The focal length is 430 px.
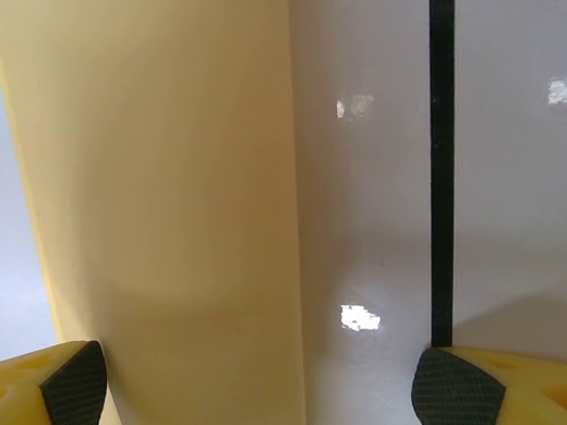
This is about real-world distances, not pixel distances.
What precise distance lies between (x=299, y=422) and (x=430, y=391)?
32 mm

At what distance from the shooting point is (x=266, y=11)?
0.072 meters

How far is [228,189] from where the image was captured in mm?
81

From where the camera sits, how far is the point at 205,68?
7.6 centimetres

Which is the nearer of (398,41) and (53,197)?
(398,41)

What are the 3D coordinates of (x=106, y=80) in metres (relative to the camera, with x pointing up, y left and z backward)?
(0.026, 0.035, -0.082)

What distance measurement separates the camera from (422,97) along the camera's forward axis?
71mm

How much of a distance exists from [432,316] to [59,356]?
7.0 centimetres

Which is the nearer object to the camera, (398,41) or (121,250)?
(398,41)

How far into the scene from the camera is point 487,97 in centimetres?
6.8

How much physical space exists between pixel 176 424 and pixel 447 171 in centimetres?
8.3

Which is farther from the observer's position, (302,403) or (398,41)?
(302,403)

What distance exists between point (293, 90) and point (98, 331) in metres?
0.072

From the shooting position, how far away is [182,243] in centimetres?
8.6

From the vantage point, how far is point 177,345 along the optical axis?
0.308 ft

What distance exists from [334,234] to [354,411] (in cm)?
4.0

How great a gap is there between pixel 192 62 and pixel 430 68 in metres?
0.041

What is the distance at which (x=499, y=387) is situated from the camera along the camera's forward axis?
0.229ft

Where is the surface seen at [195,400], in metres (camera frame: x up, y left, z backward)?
(-0.043, 0.020, -0.098)

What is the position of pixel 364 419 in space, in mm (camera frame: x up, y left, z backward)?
(-44, -17, -94)

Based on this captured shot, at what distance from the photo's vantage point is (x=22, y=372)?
72mm
